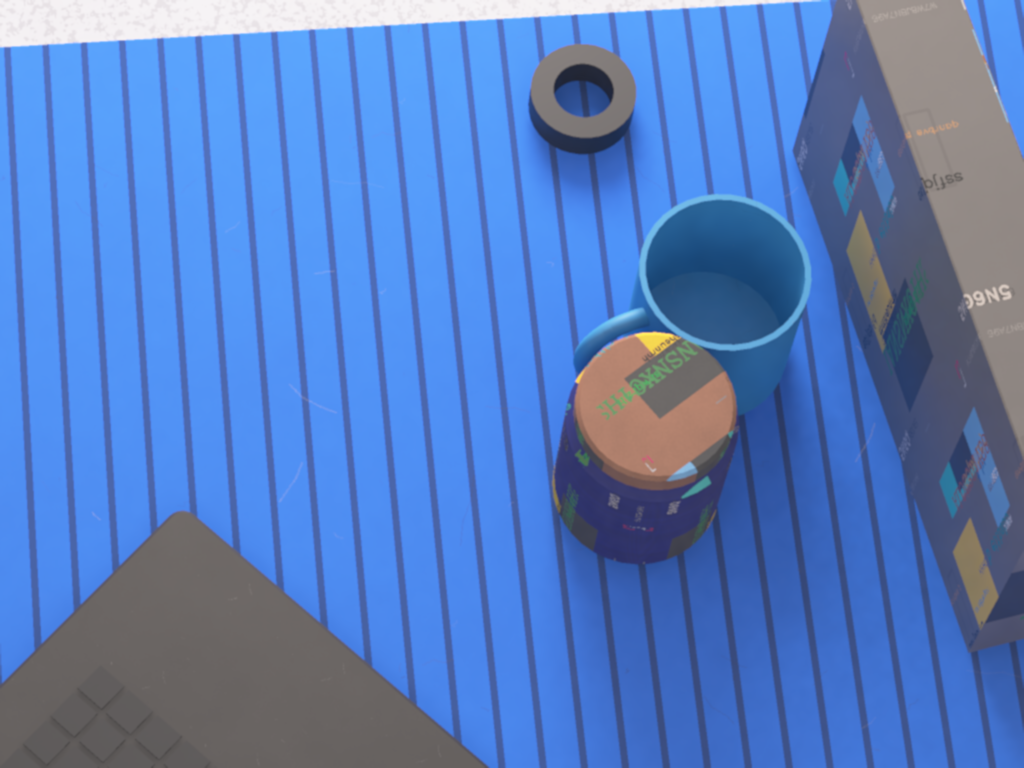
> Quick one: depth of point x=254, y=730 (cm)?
174
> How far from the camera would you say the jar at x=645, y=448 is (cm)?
171
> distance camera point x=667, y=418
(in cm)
172
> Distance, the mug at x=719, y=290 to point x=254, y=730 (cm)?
34
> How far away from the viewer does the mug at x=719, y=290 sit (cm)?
186
